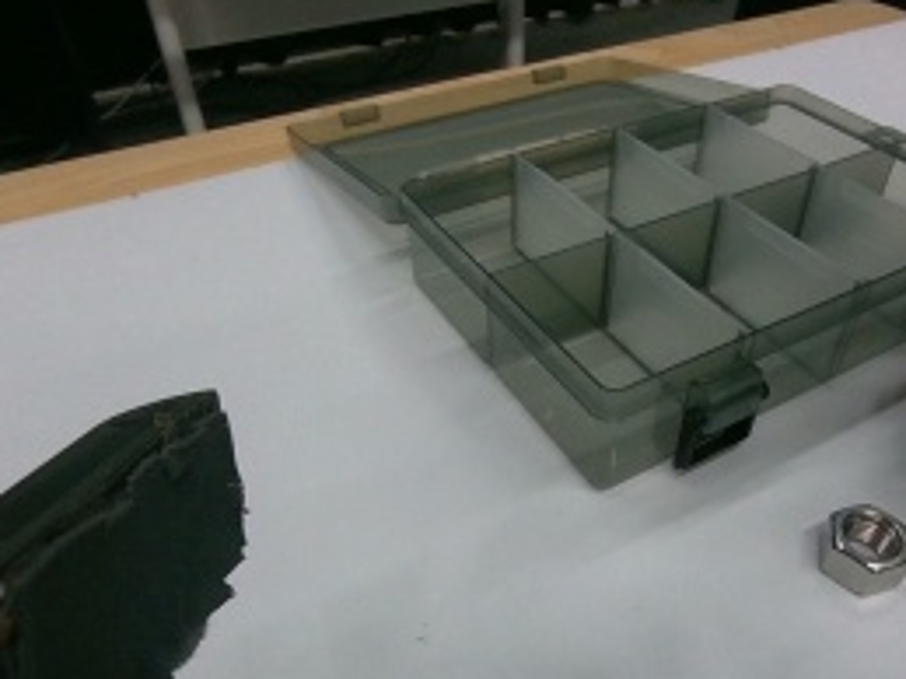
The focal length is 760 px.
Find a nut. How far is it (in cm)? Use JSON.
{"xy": [869, 540], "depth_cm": 19.9}
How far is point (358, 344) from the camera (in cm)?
27.2
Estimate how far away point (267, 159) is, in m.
0.415
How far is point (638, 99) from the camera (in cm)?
42.2
